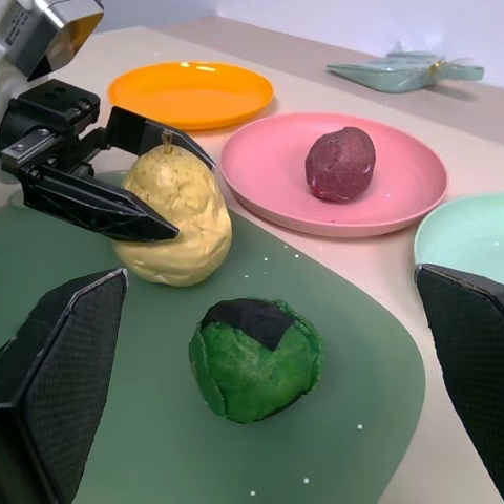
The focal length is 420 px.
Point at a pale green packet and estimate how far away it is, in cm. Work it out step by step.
Position in the image: (405, 69)
Edge pixels: (329, 71), (483, 71)
Apparent size = 483 - 329 = 154 px
Physical size ≈ 19.9 cm
Depth = focal length * physical size / apparent size = 420 * 19.9 / 154 = 54.3 cm
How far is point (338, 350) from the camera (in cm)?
23.0
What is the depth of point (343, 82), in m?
0.569
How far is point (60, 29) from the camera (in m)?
0.187
